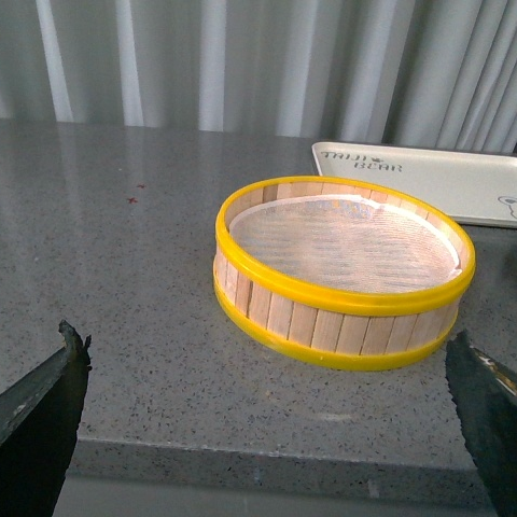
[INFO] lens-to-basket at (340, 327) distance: 12 inches
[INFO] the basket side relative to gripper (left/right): right
